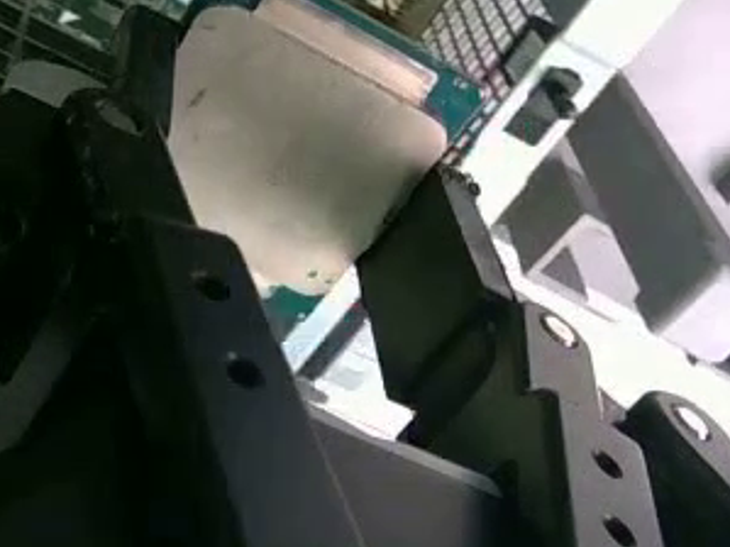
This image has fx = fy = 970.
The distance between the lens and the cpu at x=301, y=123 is 6 in.
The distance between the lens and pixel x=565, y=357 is 5 in.
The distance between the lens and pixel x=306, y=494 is 3 in.
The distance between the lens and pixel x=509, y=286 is 5 in.
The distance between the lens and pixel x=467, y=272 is 5 in.
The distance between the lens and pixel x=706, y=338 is 12 in.
